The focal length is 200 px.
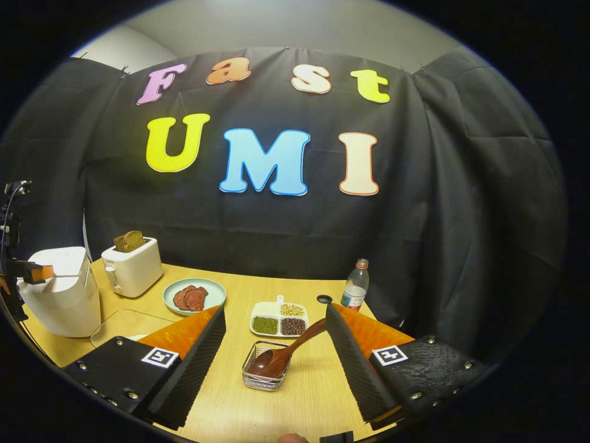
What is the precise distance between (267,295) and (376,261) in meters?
0.481

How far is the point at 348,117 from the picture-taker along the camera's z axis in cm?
73.5

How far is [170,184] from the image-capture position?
2.310 feet

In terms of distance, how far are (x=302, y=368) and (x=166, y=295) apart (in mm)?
460

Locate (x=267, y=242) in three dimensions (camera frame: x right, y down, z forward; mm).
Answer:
(-111, 93, 778)

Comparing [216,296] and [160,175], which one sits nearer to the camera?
[216,296]

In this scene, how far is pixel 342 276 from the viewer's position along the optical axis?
0.808 meters

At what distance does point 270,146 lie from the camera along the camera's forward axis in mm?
736

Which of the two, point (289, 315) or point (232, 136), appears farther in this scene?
point (232, 136)

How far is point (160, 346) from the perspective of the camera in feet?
0.206

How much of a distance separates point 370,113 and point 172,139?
0.899 meters

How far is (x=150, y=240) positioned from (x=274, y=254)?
0.485m

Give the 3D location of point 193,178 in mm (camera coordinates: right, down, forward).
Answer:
(-410, -203, 717)

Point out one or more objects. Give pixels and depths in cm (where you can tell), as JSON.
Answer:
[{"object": "wire chopstick holder", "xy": [263, 375]}, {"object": "wooden spoon", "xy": [282, 352], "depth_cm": 27.1}]

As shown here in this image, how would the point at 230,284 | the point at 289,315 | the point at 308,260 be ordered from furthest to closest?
the point at 308,260 > the point at 230,284 > the point at 289,315

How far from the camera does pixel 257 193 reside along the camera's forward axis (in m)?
0.752

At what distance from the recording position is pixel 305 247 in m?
0.787

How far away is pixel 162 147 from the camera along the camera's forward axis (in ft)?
2.182
